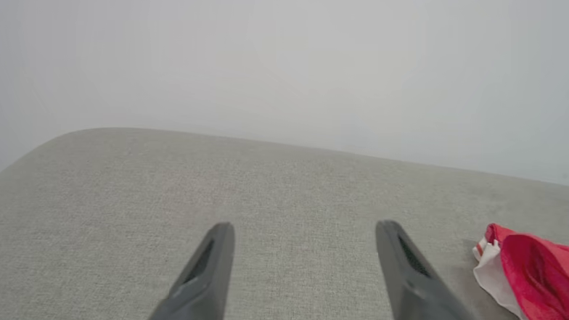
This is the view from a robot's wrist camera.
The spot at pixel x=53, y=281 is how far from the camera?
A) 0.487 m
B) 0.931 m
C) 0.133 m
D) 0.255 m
D
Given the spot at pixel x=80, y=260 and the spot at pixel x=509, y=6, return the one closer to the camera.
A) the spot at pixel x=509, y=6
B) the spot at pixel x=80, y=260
B
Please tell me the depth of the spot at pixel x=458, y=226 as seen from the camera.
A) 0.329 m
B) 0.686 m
A
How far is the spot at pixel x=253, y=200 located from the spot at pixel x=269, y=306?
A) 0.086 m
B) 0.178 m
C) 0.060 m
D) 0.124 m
D
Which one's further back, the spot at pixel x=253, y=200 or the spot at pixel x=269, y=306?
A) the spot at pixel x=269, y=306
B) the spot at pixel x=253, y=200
B
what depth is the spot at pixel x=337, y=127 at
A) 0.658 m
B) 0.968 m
A
